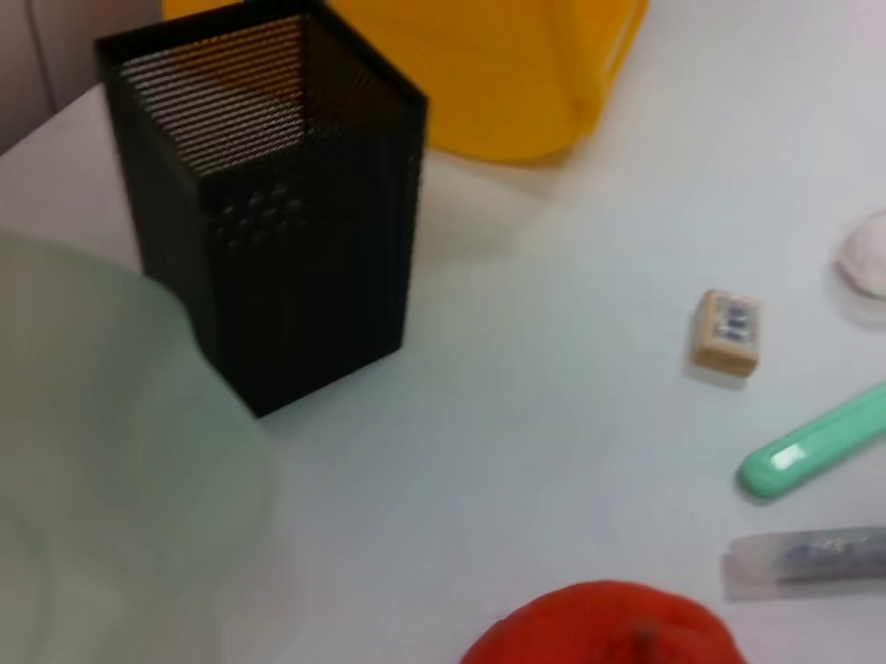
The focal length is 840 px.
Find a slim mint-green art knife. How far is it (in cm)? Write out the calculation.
Pixel: (780, 466)
Edges: (809, 425), (830, 465)
Apparent size = sqrt((830 - 809)^2 + (465 - 425)^2) = 45 px
Actual size: about 1.5 cm
Distance from the camera = focal length * actual size / apparent size = 840 * 1.5 / 45 = 28.0 cm
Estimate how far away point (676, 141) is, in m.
0.420
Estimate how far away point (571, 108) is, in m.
0.347
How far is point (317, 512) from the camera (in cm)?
27.3
